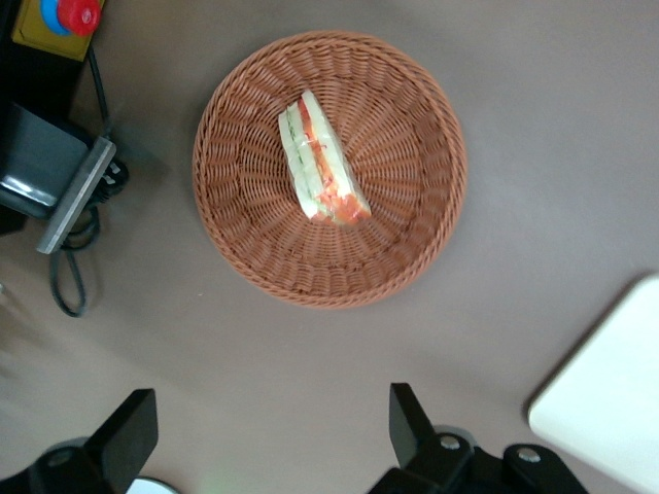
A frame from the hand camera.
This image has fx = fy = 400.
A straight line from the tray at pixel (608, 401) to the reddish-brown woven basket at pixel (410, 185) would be 0.405 m long.
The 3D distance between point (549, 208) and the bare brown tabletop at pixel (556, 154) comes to 0.062 m.
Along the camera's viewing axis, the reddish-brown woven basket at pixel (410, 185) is 0.466 m out.
